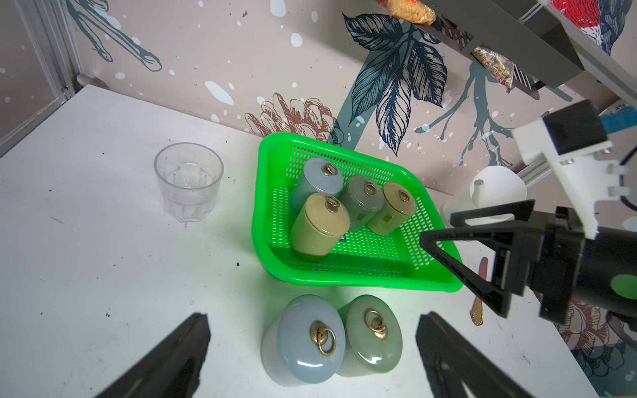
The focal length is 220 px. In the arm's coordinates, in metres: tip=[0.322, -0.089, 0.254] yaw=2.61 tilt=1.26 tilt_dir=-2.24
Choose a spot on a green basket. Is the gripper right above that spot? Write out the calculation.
Green basket: at (370, 260)
Spot straight below the gripper: (232, 383)
Gap right in the picture ≈ 0.216 m
Gap up in the picture ≈ 0.183 m
Picture right, in the arm's axes = (cos(yaw), sin(yaw)) = (cos(2.61), sin(2.61)) = (-0.862, 0.507)
Picture up, in the arm's axes = (-sin(yaw), cos(yaw)) = (-0.507, -0.862)
Move = gap right × picture right + gap up × picture up = 0.216 × (-0.862, 0.507) + 0.183 × (-0.507, -0.862) = (-0.279, -0.048) m
Goal = tip + move = (0.322, -0.089) + (-0.279, -0.048) = (0.043, -0.137) m
Length of the move = √((-0.279)² + (-0.048)²) = 0.283 m
Lined up (within 0.02 m)? 0.283 ≥ 0.02, so no
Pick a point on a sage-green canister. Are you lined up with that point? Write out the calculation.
Sage-green canister: at (372, 328)
Spot straight below the gripper: (232, 383)
Gap right in the picture ≈ 0.136 m
Gap up in the picture ≈ 0.044 m
Picture right, in the arm's axes = (cos(yaw), sin(yaw)) = (cos(2.61), sin(2.61)) = (-0.862, 0.507)
Picture up, in the arm's axes = (-sin(yaw), cos(yaw)) = (-0.507, -0.862)
Move = gap right × picture right + gap up × picture up = 0.136 × (-0.862, 0.507) + 0.044 × (-0.507, -0.862) = (-0.140, 0.031) m
Goal = tip + move = (0.322, -0.089) + (-0.140, 0.031) = (0.182, -0.058) m
Length of the move = √((-0.140)² + 0.031²) = 0.143 m
Lined up (within 0.02 m)? 0.143 ≥ 0.02, so no
